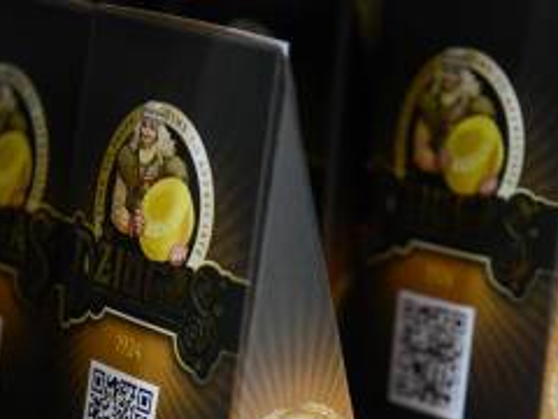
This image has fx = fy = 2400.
Q1. Where along the depth axis is the black and gold label at pixel x=466, y=173, counting from the camera in inches?
A1. 21.9 inches

Q2. camera to the surface at x=387, y=403 distance pls
I need it in inches.
A2. 23.2 inches

Q3. Find the depth of the surface at x=105, y=157. I need it in inches.
A3. 20.6 inches

